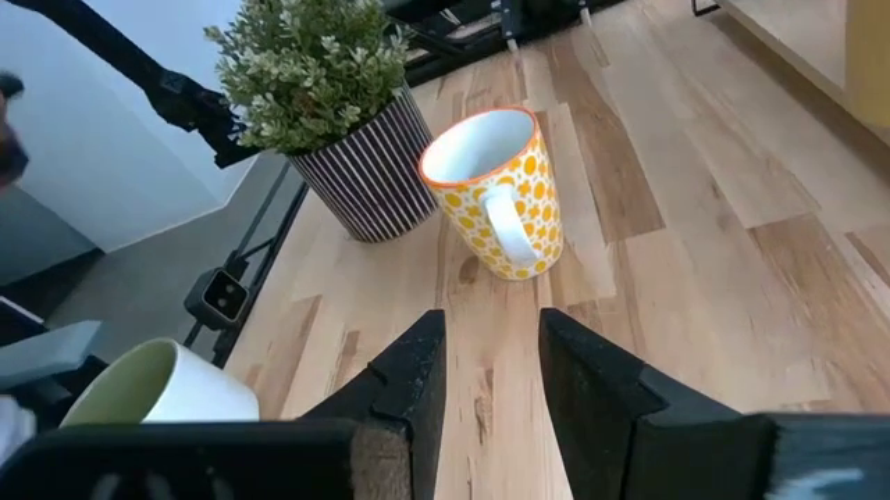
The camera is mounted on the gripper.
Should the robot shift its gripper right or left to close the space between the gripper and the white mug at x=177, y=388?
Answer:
left
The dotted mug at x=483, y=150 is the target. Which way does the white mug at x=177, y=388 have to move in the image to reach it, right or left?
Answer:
right
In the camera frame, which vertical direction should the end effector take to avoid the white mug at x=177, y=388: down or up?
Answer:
up
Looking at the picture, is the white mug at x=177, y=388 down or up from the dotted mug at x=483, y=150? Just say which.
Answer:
down
